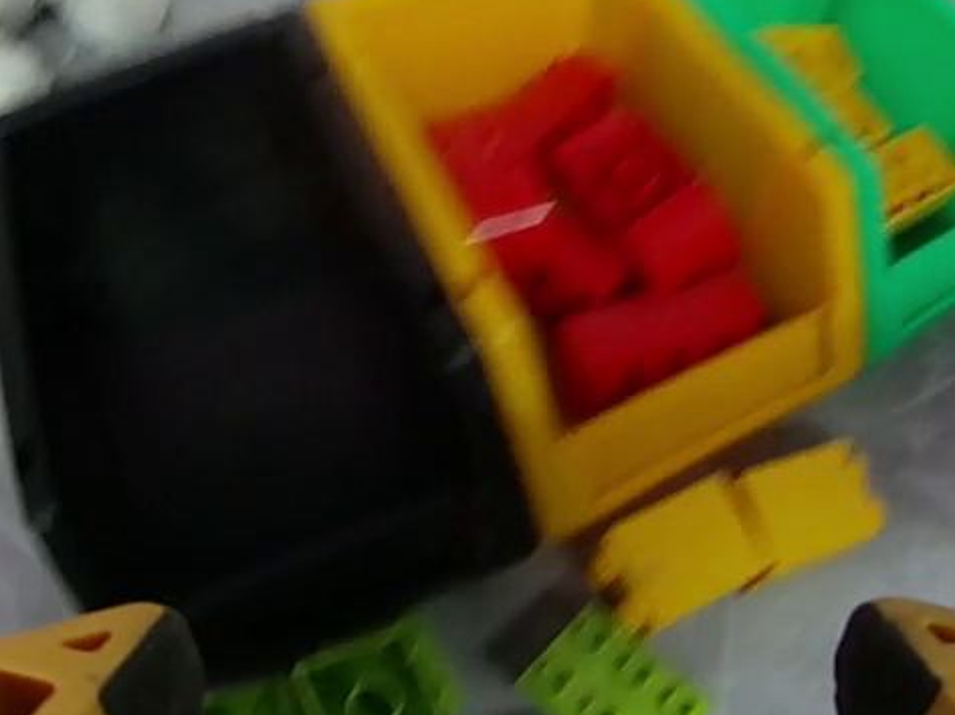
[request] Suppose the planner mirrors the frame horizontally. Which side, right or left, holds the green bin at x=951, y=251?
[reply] left
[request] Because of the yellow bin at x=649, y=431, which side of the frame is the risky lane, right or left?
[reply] right
